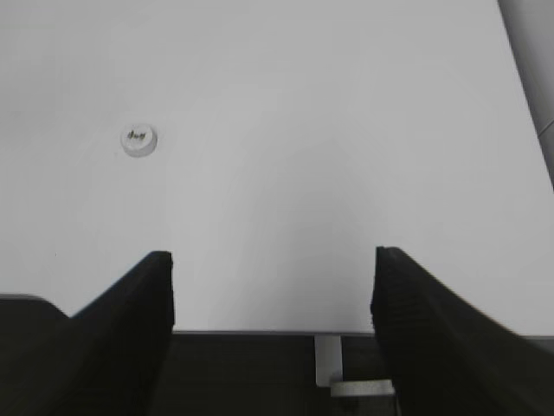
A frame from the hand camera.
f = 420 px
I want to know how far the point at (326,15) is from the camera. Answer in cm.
The camera is 47.7 cm from the point at (326,15).
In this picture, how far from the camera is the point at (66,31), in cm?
Its depth is about 45.4 cm.
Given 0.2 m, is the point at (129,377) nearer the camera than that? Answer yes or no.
yes
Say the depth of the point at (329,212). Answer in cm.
I'd estimate 37.3 cm.
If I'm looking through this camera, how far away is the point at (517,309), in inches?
The depth is 13.4 in.
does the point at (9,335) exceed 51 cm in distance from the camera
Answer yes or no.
no
